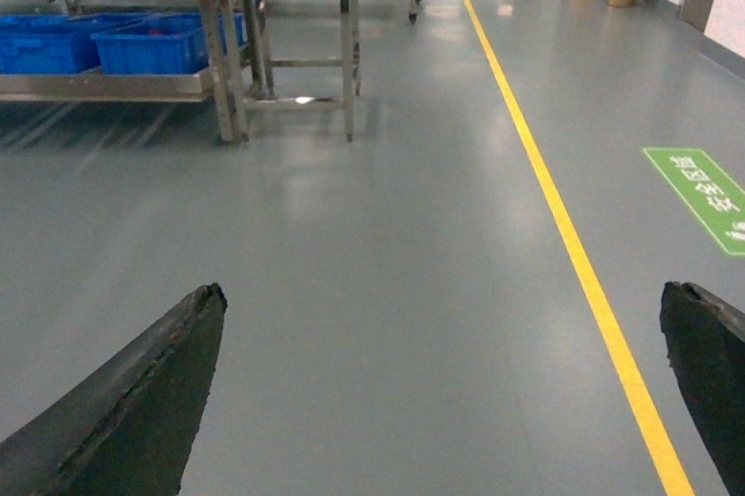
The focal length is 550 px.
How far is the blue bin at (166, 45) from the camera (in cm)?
203.8
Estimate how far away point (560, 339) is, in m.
1.41
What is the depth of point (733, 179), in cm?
217.3
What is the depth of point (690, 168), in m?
2.24
